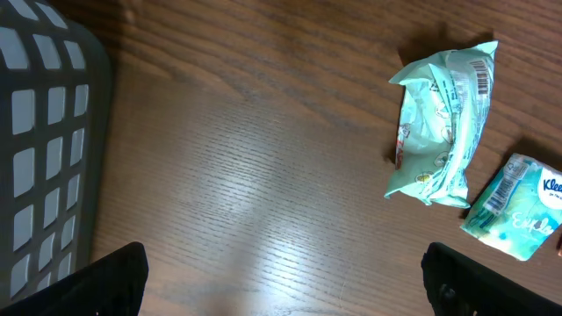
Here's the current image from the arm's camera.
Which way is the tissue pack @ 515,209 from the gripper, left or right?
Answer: right
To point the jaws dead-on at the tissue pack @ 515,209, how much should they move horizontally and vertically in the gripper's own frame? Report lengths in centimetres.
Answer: 17.6 cm to the right, 5.6 cm down
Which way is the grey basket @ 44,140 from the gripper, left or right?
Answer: left
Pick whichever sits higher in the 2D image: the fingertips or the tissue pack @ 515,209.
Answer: the tissue pack @ 515,209
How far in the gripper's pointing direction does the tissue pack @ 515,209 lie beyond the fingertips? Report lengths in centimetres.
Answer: 10.4 cm
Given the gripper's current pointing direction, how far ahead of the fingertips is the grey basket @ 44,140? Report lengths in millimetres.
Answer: 79 mm
